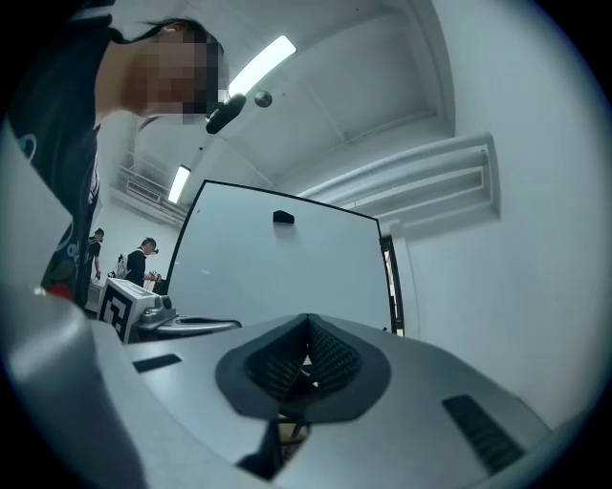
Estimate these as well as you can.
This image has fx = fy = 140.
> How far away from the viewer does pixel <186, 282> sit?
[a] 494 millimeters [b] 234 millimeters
[a]
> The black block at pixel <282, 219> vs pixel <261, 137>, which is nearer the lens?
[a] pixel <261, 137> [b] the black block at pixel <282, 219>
[b]
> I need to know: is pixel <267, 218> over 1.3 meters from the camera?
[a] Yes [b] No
[b]
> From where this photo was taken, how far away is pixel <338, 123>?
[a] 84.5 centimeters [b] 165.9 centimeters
[b]
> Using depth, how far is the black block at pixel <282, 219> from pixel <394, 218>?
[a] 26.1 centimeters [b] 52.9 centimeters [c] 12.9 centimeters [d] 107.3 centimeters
[d]
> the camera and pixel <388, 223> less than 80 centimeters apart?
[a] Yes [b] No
[b]
